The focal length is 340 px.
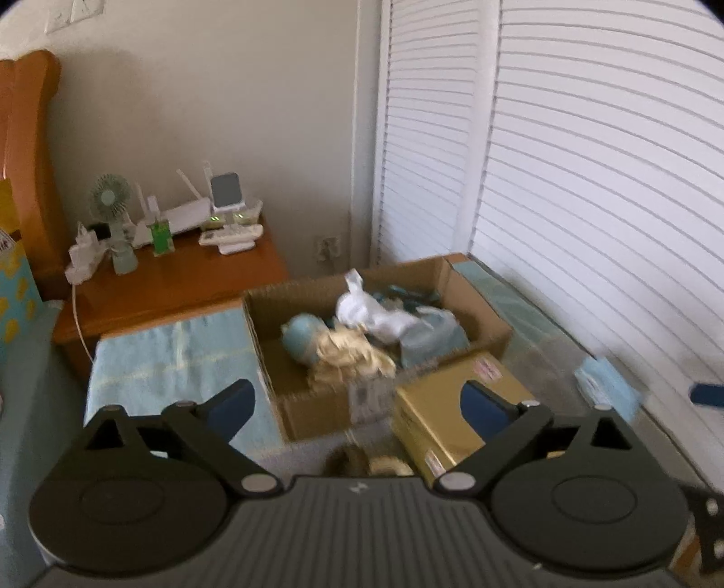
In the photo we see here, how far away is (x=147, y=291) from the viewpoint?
0.528m

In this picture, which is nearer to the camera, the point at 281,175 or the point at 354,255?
the point at 281,175

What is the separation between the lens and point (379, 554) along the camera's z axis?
3.9 cm

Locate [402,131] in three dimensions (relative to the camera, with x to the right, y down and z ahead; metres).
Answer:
(0.108, -0.418, 0.736)

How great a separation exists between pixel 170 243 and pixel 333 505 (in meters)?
0.722

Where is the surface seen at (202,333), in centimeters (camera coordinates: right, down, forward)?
(-18.2, 3.4, 36.6)

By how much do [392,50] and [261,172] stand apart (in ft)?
1.542

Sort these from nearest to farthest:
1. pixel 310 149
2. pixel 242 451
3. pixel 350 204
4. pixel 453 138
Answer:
pixel 242 451 < pixel 453 138 < pixel 310 149 < pixel 350 204

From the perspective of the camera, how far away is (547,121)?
340 mm

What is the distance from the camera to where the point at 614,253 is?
30.5 centimetres

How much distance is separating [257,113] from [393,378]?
0.773m

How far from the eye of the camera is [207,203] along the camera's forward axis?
0.731 metres

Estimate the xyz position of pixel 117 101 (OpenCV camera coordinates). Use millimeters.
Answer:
(-580, -489, 546)

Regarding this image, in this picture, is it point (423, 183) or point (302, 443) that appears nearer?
point (302, 443)

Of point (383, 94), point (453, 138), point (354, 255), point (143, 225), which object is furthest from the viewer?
point (354, 255)

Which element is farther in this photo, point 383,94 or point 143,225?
point 383,94

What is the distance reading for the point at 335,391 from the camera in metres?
0.233

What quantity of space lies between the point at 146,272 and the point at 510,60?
737 millimetres

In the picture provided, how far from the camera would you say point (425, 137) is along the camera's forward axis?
0.657 metres

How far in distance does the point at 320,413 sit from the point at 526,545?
0.723 ft

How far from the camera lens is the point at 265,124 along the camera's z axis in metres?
0.752

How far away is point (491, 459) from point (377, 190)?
0.937 m

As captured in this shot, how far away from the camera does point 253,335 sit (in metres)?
0.264
